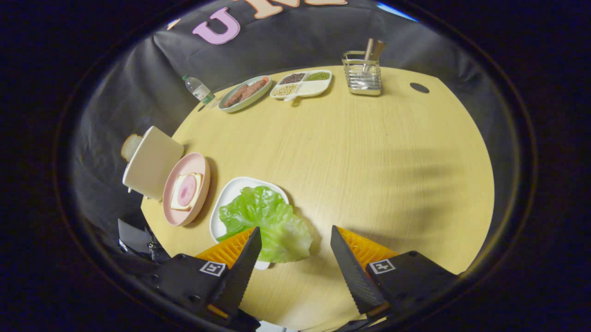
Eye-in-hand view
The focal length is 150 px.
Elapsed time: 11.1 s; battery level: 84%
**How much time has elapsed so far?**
So far, 11.1 s have elapsed.

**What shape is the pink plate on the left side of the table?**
Oval

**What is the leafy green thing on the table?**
A lettuce leaf

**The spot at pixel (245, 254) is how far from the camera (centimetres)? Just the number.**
8.9

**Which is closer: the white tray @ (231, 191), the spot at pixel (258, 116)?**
white tray @ (231, 191)

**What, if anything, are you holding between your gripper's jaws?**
The jaws are open and don't appear to be gripping anything.

